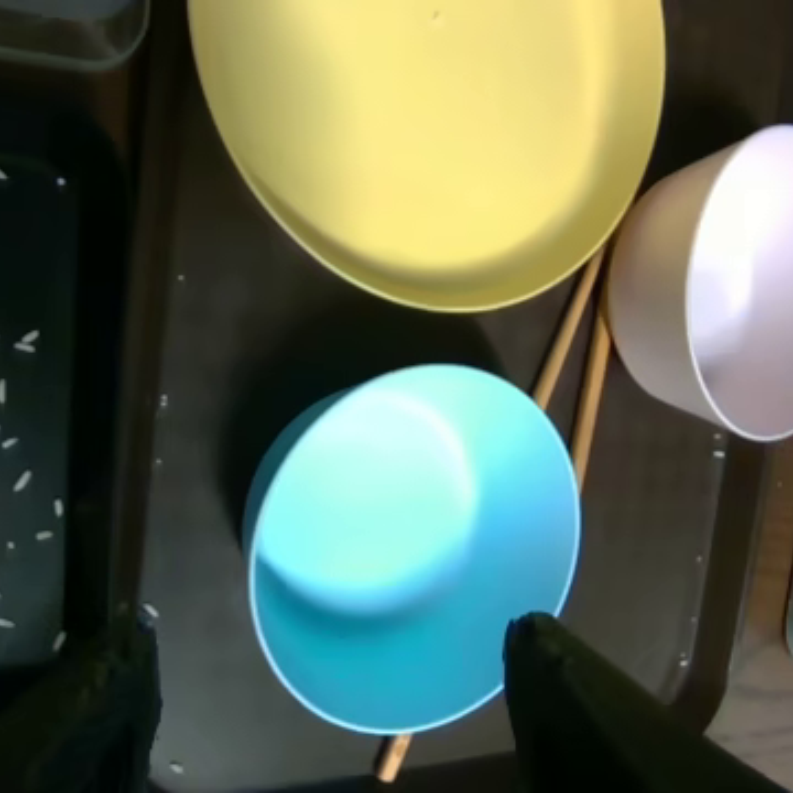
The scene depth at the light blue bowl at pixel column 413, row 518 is 26.8 cm.
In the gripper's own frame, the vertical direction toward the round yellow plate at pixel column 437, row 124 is up.
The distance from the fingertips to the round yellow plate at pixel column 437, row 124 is 21.5 cm.
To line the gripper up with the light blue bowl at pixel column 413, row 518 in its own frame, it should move 3.2 cm to the right and 8.7 cm down.
